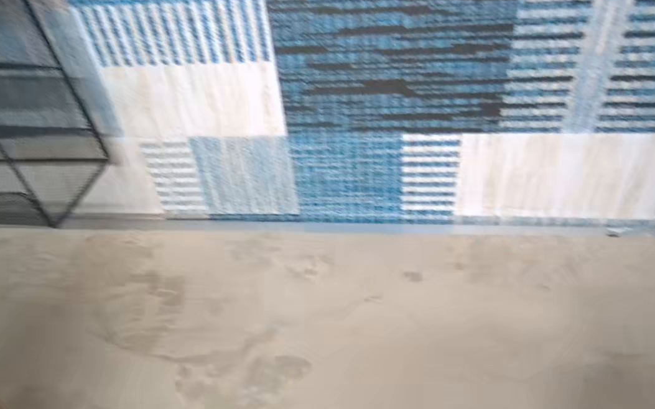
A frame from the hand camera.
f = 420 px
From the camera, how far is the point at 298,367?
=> 396 millimetres
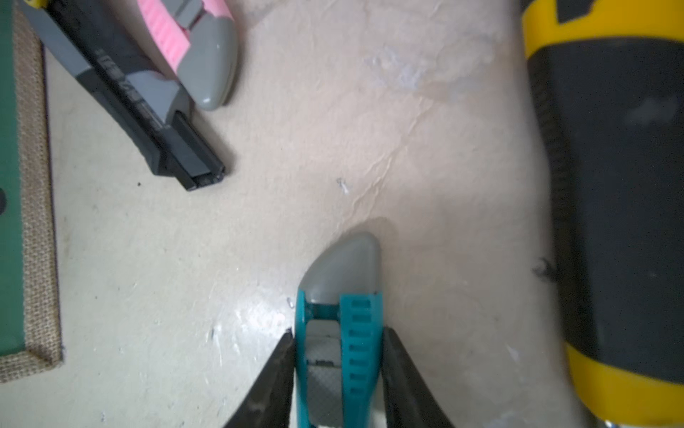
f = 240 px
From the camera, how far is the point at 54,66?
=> 132 millimetres
